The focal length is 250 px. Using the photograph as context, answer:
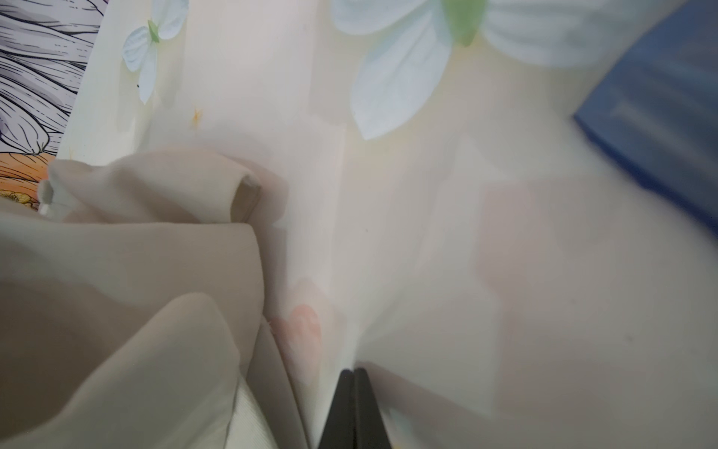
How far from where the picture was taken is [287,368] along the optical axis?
11.9 cm

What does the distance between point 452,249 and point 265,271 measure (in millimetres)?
92

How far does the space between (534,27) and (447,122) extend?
30 mm

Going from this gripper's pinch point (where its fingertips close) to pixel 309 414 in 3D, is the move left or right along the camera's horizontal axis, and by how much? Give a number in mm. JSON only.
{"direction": "left", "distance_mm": 20}

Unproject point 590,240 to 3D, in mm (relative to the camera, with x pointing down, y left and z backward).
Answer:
(1, -60, -63)

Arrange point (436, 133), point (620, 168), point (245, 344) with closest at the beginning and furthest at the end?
point (620, 168), point (436, 133), point (245, 344)

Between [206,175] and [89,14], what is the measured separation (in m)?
0.34

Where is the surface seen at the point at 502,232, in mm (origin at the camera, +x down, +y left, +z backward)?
(-1, -44, -73)

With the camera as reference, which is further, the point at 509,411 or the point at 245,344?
the point at 245,344

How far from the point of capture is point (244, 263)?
117mm

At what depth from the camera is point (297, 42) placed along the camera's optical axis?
0.12m

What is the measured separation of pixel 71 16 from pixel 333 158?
0.39 meters

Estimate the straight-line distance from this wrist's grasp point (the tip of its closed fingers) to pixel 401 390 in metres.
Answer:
0.02

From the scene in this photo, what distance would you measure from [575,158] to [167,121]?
0.812ft

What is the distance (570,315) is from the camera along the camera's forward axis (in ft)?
0.21

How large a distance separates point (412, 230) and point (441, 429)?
61 millimetres

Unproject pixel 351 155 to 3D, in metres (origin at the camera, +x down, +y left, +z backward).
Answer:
(-0.030, 0.000, -0.102)

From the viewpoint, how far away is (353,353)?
0.10 m

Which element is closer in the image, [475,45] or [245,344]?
[475,45]

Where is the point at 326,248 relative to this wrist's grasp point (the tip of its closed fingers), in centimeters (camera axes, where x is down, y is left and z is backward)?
(-4.5, 1.2, -1.3)

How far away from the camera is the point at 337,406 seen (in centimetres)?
7.1

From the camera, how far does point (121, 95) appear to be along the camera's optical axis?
9.85 inches

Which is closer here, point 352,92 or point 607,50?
point 607,50

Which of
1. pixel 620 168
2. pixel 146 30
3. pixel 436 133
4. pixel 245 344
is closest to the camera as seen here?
pixel 620 168

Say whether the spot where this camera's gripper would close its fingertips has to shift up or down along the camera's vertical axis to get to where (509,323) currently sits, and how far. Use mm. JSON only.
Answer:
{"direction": "up", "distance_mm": 27}

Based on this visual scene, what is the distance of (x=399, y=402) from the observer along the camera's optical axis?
3.51 inches

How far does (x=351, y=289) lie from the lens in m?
0.10
